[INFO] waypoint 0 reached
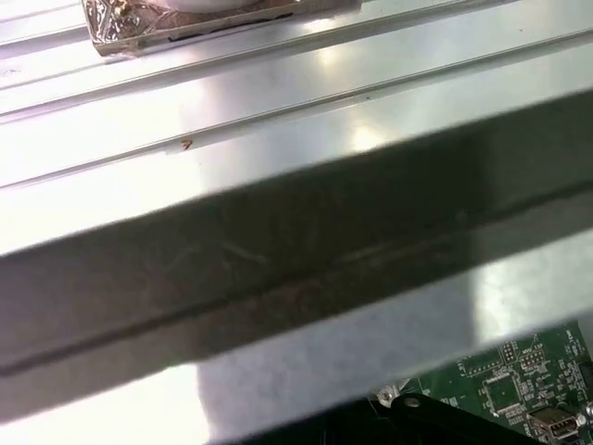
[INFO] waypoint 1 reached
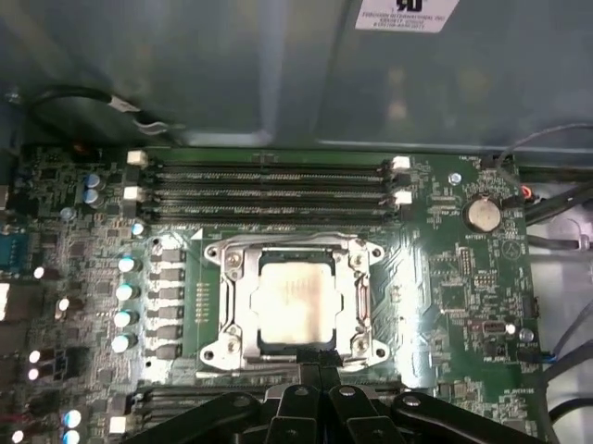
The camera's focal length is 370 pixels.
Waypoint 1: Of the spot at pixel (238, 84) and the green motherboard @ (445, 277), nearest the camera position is the spot at pixel (238, 84).
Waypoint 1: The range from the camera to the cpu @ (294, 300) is 20.2cm.
